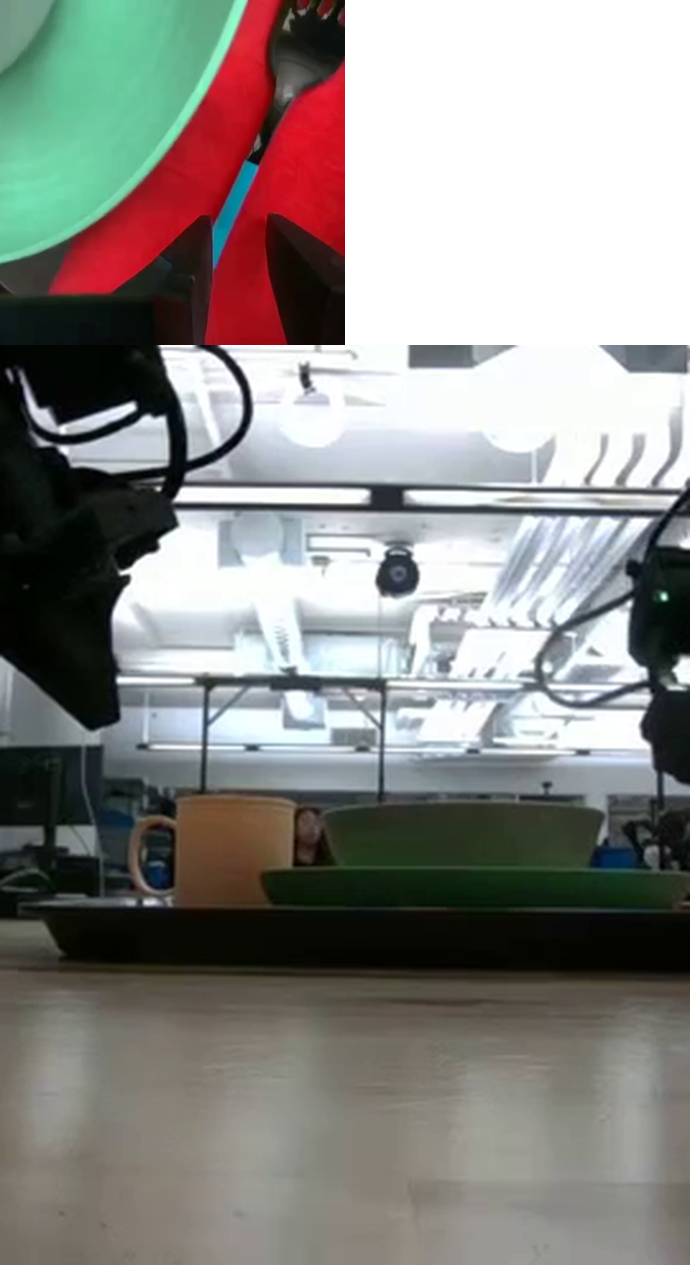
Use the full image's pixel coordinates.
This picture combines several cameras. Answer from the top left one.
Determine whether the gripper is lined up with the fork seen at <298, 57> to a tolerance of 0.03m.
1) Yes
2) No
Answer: 2
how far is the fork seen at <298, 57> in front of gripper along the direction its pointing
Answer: 0.013m
